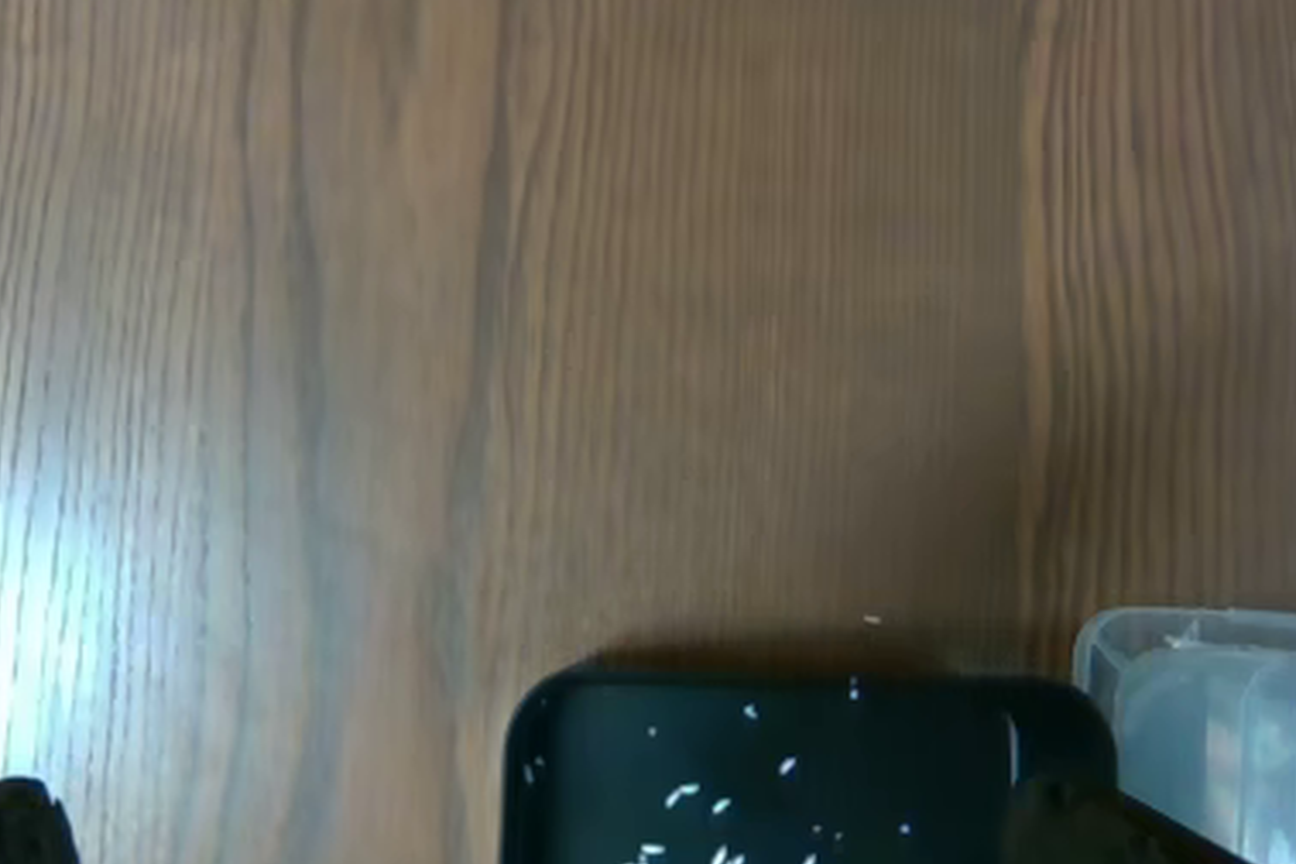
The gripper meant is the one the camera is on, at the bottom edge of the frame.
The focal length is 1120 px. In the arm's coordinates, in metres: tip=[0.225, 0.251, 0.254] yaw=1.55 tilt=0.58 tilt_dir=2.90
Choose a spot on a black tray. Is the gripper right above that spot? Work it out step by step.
Black tray: pixel (913, 749)
Going straight down, the gripper lands at: (408, 636)
Error right in the image ≈ 0.168 m
Error up in the image ≈ -0.038 m
Image right, in the arm's axes = (cos(yaw), sin(yaw)) = (cos(1.55), sin(1.55)) = (0.021, 1.000)
Image up, in the arm's axes = (-sin(yaw), cos(yaw)) = (-1.000, 0.021)
Move = error right × image right + error up × image up = 0.168 × (0.021, 1.000) + (-0.038) × (-1.000, 0.021) = (0.042, 0.167) m
Goal = tip + move = (0.225, 0.251) + (0.042, 0.167) = (0.267, 0.418) m
Distance to move = √(0.042² + 0.167²) = 0.172 m
Lined up (within 0.02 m)? 0.172 ≥ 0.02, so no
